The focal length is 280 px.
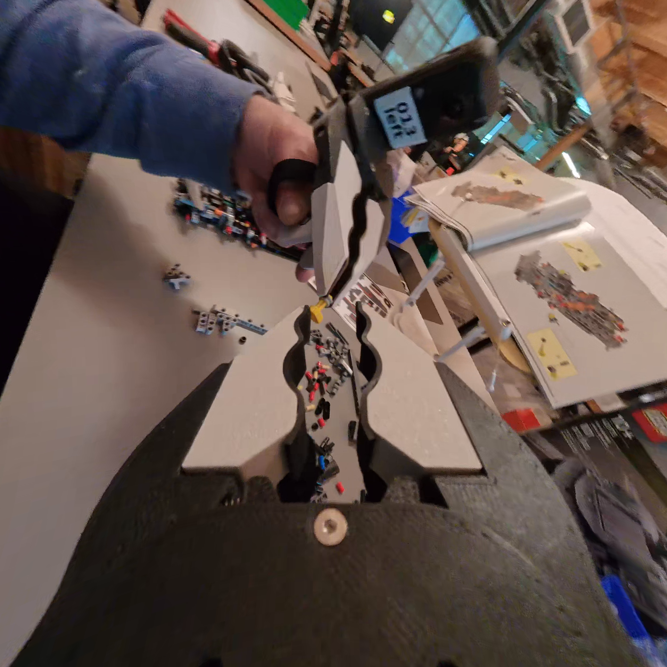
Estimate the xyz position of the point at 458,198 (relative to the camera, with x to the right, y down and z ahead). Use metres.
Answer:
(0.224, -0.243, 0.504)

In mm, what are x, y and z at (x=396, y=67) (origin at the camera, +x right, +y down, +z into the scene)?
(1116, -4680, 4925)

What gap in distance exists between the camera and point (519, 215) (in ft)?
1.404

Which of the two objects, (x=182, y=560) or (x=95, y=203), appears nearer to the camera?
(x=182, y=560)

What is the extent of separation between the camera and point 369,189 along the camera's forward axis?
8.42 inches

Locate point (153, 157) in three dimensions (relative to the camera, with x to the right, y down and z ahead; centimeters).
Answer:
(-15.5, -15.2, 24.2)

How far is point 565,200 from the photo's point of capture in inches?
16.82

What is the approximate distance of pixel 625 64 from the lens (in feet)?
15.081

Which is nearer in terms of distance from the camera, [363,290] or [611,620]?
[611,620]

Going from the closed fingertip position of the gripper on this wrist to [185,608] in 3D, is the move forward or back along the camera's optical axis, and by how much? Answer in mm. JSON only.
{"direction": "back", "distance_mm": 112}

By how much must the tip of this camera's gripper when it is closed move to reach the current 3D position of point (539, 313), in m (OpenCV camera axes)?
(0.285, -0.013, 0.234)

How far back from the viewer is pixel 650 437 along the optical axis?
364 millimetres

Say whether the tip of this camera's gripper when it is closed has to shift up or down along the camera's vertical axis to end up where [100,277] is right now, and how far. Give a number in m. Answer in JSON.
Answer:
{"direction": "up", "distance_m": 0.039}

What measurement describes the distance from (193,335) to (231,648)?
29.2 centimetres

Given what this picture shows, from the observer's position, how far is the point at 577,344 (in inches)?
14.40

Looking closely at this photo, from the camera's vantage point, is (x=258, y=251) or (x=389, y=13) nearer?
(x=258, y=251)

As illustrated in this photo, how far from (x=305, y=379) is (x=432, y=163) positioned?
2.955m

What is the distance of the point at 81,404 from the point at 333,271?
21.8 cm

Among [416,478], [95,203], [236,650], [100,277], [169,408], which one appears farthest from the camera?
[95,203]

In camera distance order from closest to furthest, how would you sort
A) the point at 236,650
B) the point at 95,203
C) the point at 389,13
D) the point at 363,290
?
1. the point at 236,650
2. the point at 95,203
3. the point at 363,290
4. the point at 389,13

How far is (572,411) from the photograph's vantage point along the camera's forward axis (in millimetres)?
3046

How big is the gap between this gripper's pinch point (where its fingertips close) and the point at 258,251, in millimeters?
316

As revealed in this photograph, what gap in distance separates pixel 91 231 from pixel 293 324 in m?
0.306

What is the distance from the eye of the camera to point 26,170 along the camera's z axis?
1.990 ft

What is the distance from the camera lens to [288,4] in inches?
55.13

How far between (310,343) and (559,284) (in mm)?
364

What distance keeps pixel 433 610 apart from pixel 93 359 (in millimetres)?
285
